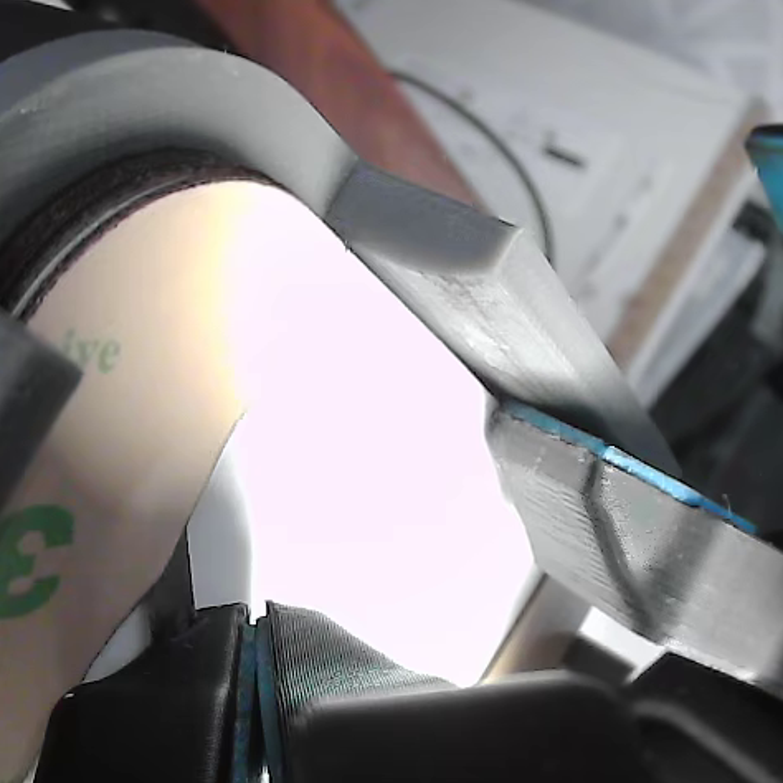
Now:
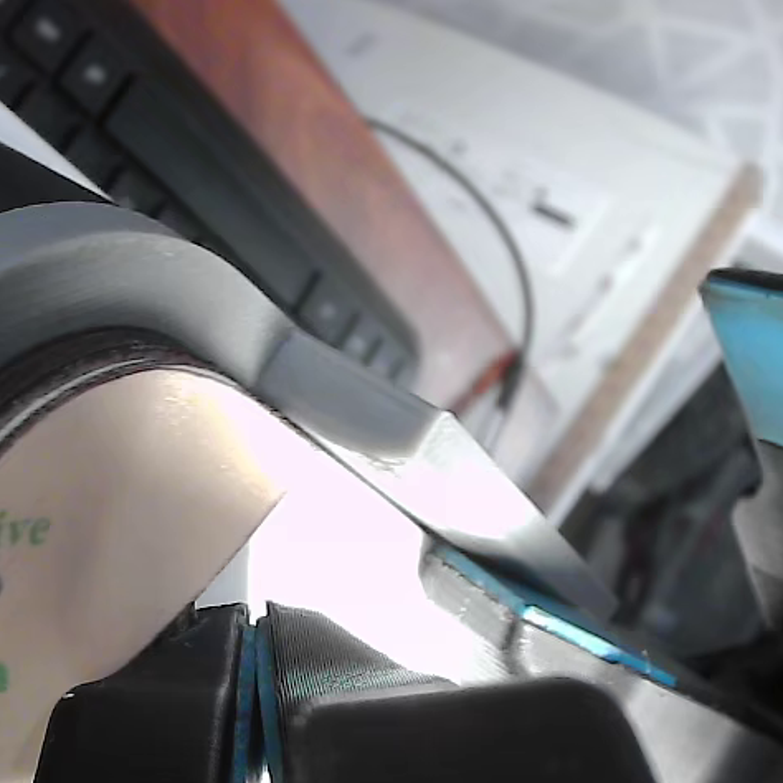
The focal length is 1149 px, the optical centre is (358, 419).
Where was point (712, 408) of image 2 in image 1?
[732, 345]
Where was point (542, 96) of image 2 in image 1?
[547, 41]
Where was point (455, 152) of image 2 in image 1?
[467, 99]
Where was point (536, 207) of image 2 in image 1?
[546, 149]
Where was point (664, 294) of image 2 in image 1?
[681, 229]
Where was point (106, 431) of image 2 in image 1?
[179, 246]
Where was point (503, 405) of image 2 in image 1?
hidden
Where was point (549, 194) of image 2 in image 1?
[558, 137]
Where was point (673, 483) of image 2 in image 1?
[697, 420]
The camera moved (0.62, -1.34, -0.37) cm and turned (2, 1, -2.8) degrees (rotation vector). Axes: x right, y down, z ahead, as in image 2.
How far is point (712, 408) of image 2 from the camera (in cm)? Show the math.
Match in image 1: (732, 345)
Lens distortion: too large to triangulate
Estimated depth ≈ 207.9 cm
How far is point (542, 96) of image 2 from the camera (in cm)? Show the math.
Match in image 1: (547, 41)
Lens distortion: too large to triangulate
Estimated depth ≈ 182.4 cm
